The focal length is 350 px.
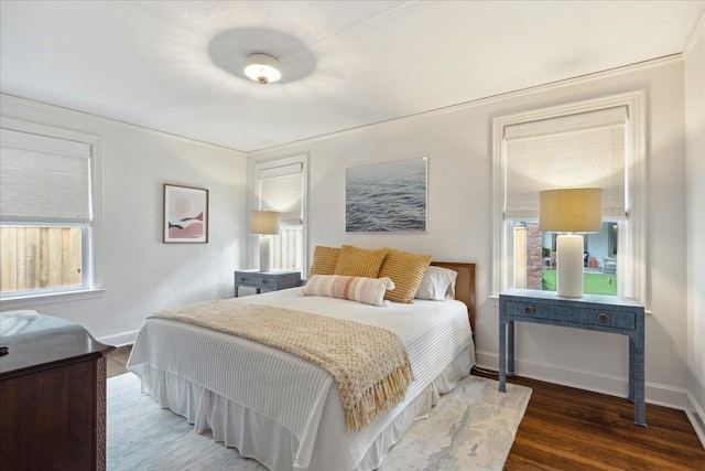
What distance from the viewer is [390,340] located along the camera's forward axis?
1.95 m

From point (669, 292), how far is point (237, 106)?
3.82 meters

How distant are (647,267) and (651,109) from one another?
1139mm

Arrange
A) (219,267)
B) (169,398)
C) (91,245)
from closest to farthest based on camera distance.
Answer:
(169,398) → (91,245) → (219,267)

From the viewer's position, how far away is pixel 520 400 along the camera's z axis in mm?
2520

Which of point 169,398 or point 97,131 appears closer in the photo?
point 169,398

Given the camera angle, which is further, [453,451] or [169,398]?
[169,398]

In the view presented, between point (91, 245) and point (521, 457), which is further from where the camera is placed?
point (91, 245)

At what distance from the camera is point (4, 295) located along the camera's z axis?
309 cm

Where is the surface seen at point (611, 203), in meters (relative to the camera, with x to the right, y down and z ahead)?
(1.98, -0.24, 2.64)

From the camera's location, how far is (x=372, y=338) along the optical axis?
1920mm

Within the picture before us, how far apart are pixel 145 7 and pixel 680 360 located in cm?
403

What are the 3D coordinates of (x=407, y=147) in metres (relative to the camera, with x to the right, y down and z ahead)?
(0.57, -0.93, 3.65)

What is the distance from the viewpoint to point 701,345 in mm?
2104

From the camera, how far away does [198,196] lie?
4.51m

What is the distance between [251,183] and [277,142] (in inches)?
32.7

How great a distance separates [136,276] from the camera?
12.8 ft

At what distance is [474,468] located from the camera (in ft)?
5.89

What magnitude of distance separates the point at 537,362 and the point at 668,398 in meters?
0.82

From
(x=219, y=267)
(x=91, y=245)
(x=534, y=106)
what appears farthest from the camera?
(x=219, y=267)

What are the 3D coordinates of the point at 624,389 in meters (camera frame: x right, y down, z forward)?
(2.01, 1.14, 2.57)

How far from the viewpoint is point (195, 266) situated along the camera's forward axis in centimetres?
450

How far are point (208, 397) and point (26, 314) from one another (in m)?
1.02
